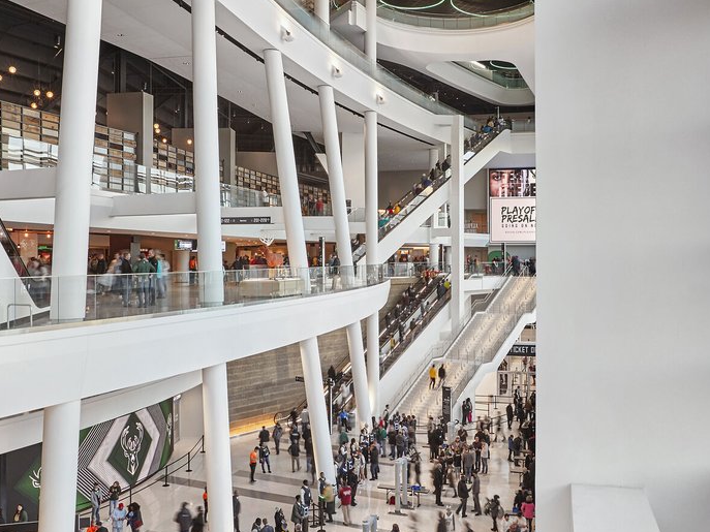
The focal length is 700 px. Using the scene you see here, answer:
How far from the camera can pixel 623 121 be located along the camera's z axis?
185cm

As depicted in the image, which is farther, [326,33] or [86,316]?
[326,33]

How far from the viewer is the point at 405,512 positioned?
44.3ft

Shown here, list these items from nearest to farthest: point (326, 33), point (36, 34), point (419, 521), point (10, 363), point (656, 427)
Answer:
point (656, 427) < point (10, 363) < point (419, 521) < point (326, 33) < point (36, 34)

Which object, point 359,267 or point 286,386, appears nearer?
point 359,267

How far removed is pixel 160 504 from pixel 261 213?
28.6 ft

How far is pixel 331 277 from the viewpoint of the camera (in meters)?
15.4

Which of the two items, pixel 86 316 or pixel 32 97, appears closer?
pixel 86 316

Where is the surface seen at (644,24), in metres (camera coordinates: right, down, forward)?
(0.79, -0.66, 1.86)

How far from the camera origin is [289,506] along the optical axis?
14.9m

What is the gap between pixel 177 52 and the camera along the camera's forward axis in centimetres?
1787

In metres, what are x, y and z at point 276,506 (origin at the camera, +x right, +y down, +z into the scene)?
(-1.62, 5.04, 14.75)

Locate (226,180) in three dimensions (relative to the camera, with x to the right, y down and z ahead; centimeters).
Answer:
(-495, -334, 2777)

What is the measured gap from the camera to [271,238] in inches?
918

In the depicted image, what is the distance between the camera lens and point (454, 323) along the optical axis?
25371 mm

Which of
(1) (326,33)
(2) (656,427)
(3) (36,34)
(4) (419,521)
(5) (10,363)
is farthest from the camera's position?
(3) (36,34)

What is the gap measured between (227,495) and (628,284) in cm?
1060

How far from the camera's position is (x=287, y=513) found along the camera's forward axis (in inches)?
569

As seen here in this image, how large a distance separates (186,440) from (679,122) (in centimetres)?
2017

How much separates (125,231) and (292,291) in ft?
29.6

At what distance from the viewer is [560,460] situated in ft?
6.19

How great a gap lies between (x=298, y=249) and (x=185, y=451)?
784 cm

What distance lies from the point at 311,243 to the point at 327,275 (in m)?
18.4
